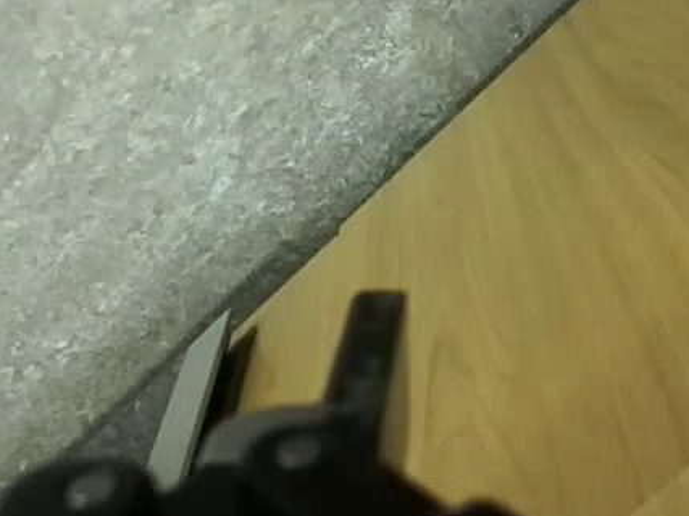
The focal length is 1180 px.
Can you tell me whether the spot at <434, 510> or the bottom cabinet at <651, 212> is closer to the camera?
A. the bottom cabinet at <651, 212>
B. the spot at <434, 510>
B
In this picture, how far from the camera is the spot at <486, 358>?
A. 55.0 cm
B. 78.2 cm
A
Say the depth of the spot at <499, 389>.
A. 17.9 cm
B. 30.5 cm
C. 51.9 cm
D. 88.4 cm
C
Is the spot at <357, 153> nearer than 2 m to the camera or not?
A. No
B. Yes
B
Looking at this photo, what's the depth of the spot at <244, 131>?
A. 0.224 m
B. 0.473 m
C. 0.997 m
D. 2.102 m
C
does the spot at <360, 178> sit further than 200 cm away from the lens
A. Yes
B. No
B
